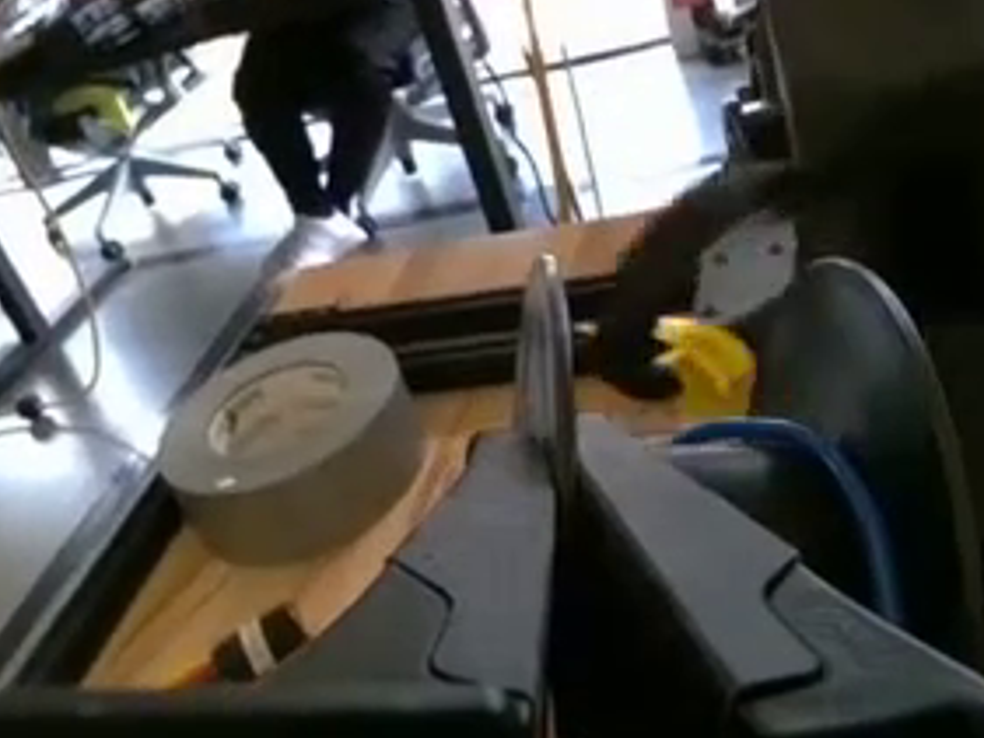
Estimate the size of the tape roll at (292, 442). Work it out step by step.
True size ≈ 12.8 cm
Edge pixels: (180, 499), (411, 400)
Size in the image = √((411 − 180)² + (499 − 400)²) = 251 px
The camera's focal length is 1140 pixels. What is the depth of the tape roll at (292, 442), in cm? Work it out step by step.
Depth = focal length × true size / size in the image = 1140 × 12.8 / 251 = 58.1 cm
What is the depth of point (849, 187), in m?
0.225
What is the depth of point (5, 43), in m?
2.378
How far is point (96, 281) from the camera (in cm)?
343.4
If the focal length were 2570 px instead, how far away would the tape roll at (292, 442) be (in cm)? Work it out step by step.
Depth = focal length × true size / size in the image = 2570 × 12.8 / 251 = 131.1 cm
